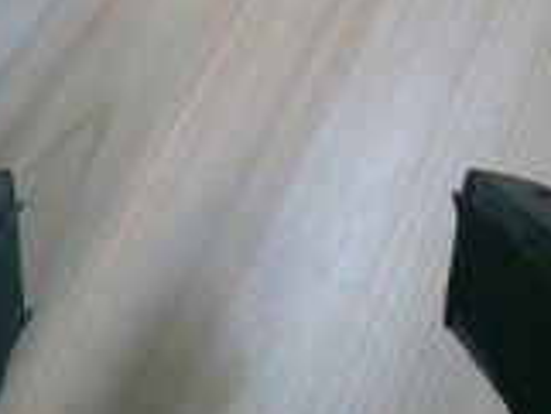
- Depth estimate for the point at (118, 121), please. Roughly is fine.
- 0.15 m.
- Length of the straight line joining the point at (159, 152) and the point at (470, 251)? Roughly is fine.
- 0.07 m.
- Using depth, how far is the point at (234, 183) from the point at (504, 330)? Roughly is fine.
- 0.08 m.
- Please report the distance between the lens and the point at (504, 330). Roughly is fine.
- 0.10 m.
- Quick check: how far is the point at (118, 121) from the point at (268, 97)? Roughly is fine.
- 0.03 m.
- Which has the lower depth value, the point at (470, 251) or the point at (32, 350)?
- The point at (470, 251).
